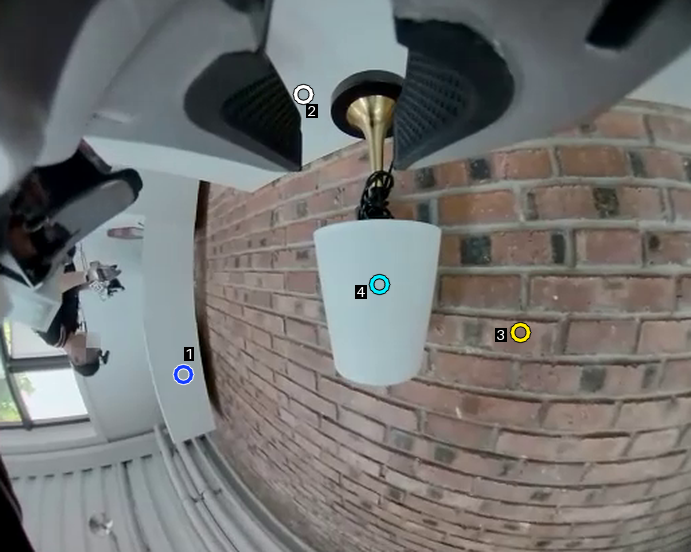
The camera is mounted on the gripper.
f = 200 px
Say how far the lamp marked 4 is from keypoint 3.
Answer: 21.6 cm.
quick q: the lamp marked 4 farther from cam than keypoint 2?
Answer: Nope.
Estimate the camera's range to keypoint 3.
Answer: 22.0 cm.
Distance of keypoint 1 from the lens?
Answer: 83.7 cm.
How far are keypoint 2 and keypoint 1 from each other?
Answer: 125.5 cm.
